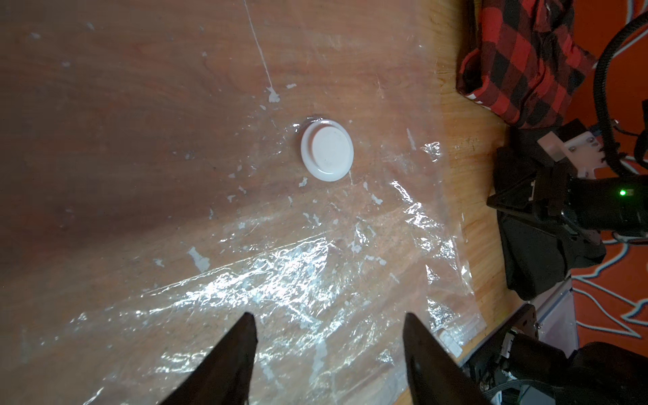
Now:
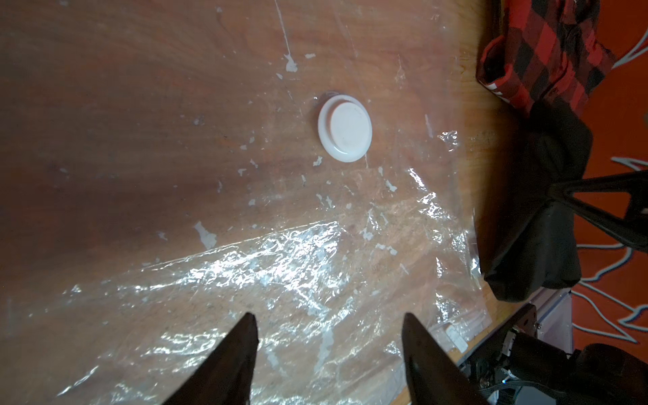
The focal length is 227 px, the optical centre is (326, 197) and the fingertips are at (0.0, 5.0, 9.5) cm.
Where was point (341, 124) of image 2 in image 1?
[323, 146]
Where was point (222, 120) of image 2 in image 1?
[211, 153]
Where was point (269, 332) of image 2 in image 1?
[263, 347]
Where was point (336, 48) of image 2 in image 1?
[316, 76]
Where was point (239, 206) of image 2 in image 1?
[230, 230]
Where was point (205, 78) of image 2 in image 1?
[194, 117]
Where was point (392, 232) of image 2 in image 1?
[380, 244]
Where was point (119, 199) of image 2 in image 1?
[119, 233]
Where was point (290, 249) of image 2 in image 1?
[280, 267]
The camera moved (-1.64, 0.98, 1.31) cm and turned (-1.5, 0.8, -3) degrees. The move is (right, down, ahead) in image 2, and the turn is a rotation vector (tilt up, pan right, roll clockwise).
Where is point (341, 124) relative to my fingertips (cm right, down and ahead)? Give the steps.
Same point in image 1: (323, 146)
Lens distortion: small
With the camera's turn undone = (323, 146) rotated by (1.5, -0.8, 3) degrees = (323, 140)
Disparity in x = 323 - 341 = -18 px
Pixels from centre = 323 - 326 = -3 px
Depth = (focal length * move right - pixels from centre * move ahead) / disparity = (227 * (-1.64) - (-3) * 1.31) / (-18) = (-372.28 - (-3.93)) / (-18) = -368.35 / (-18) = 20.5 cm
Right of the camera ≈ 1.4 cm
Down from the camera ≈ -6.2 cm
From the fingertips = (right, down, depth) - fingertips = (1.4, -6.2, 20.5) - (0.0, 5.0, 9.5) = (1.4, -11.2, 11.0) cm
Between the fingers? no
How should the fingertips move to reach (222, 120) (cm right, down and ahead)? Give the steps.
Same point in image 1: (211, 153)
Lens distortion: small, but non-square pixels can throw off triangulation
Estimated depth ≈ 16.2 cm
Right of the camera ≈ -7.4 cm
Down from the camera ≈ -5.1 cm
From the fingertips = (right, down, depth) - fingertips = (-7.4, -5.1, 16.2) - (0.0, 5.0, 9.5) = (-7.4, -10.1, 6.7) cm
Between the fingers? no
